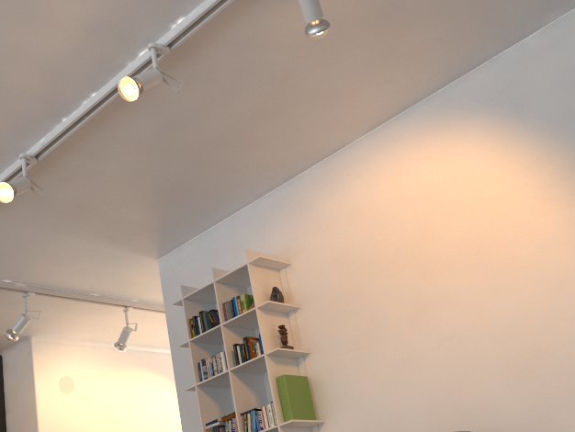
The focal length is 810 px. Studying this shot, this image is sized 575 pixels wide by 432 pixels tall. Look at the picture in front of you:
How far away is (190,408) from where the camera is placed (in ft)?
13.9

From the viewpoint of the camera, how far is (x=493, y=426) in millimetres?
3113

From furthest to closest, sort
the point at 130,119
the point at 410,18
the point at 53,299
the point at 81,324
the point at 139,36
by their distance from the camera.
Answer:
the point at 81,324 → the point at 53,299 → the point at 130,119 → the point at 410,18 → the point at 139,36

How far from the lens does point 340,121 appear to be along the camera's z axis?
3675 mm

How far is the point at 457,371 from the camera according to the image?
10.7 ft

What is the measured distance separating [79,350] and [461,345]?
3.24 meters

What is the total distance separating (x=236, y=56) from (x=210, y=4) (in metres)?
0.36

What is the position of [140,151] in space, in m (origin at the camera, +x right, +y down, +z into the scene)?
(-0.64, -0.28, 3.57)

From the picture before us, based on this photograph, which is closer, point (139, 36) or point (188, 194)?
point (139, 36)

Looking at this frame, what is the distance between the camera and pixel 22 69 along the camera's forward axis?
9.55 ft

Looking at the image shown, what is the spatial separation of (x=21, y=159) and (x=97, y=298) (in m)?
1.78

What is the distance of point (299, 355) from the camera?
12.4ft

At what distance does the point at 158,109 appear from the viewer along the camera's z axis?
3308 mm

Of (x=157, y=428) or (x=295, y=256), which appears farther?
(x=157, y=428)

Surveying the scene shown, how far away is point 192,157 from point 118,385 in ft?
8.74

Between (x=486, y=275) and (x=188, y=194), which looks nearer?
(x=486, y=275)

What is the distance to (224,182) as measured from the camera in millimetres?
3977

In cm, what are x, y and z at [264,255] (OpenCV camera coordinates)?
(-11, 20, 398)

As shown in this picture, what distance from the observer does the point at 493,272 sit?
10.7 ft

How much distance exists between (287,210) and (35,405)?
237cm

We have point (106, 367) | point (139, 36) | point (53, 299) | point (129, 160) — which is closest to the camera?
point (139, 36)

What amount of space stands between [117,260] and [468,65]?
2.23 meters

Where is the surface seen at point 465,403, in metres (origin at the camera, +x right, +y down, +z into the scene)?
(0.71, 0.75, 3.21)
